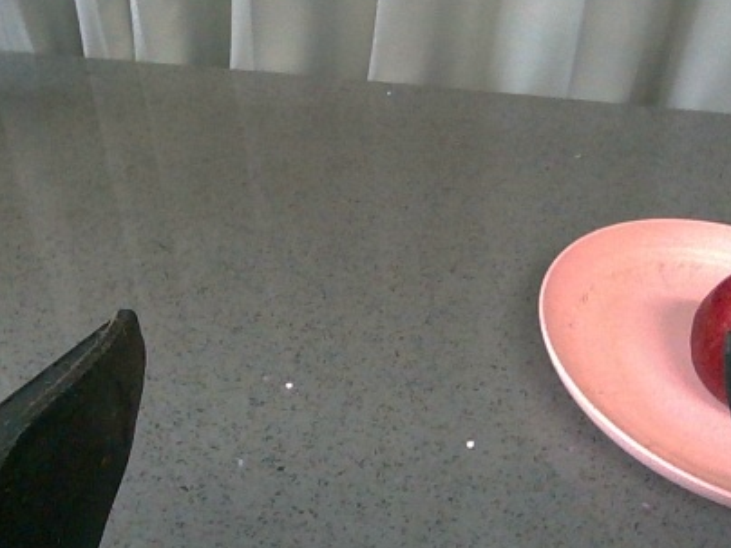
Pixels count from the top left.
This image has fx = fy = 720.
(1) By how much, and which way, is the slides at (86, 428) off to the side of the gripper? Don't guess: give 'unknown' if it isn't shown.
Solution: unknown
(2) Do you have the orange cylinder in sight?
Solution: No.
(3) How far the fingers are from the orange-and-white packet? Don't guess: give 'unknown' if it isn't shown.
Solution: unknown
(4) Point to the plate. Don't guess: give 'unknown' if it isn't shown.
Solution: (625, 331)
